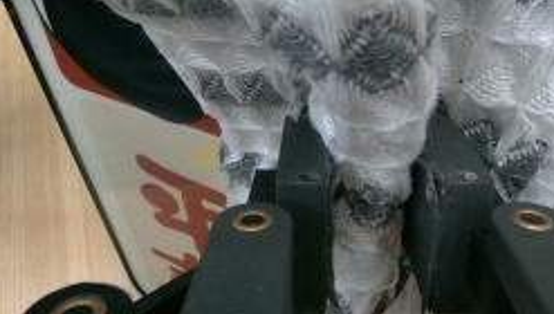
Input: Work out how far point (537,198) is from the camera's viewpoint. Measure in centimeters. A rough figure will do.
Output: 9 cm
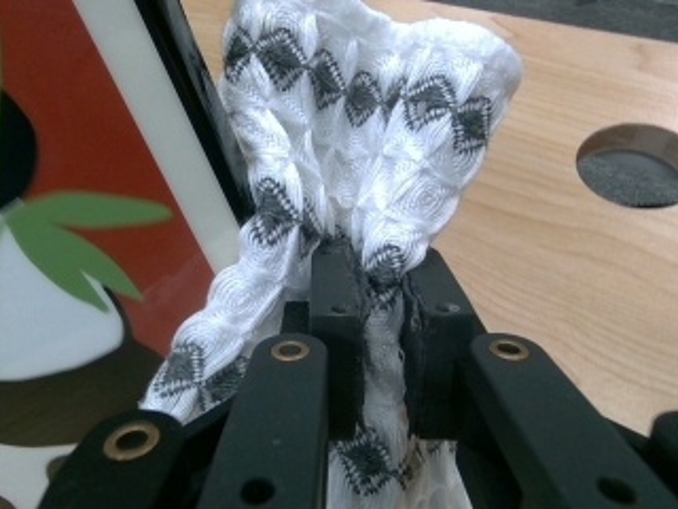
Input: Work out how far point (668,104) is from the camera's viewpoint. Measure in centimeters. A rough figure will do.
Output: 22 cm
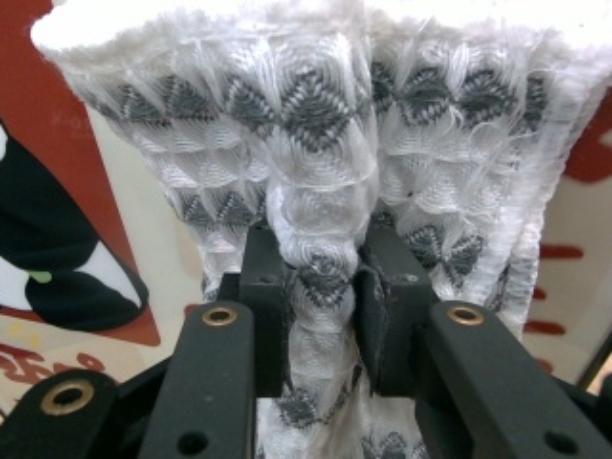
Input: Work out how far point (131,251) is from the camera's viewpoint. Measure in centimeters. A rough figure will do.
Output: 14 cm
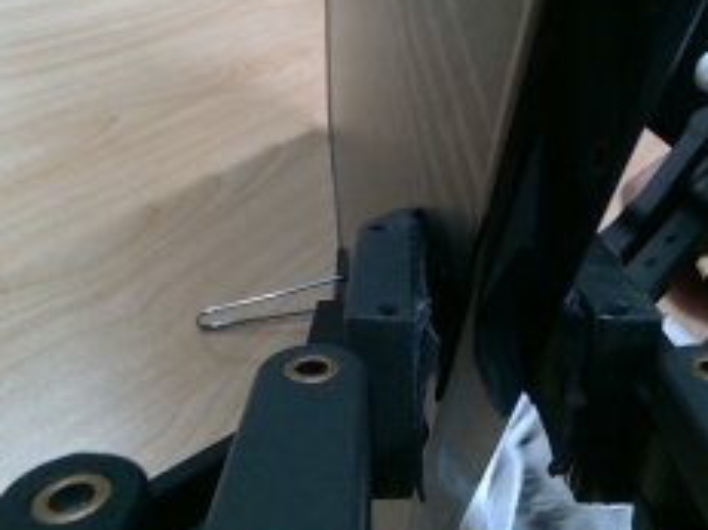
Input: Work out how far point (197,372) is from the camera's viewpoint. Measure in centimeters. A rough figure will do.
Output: 30 cm
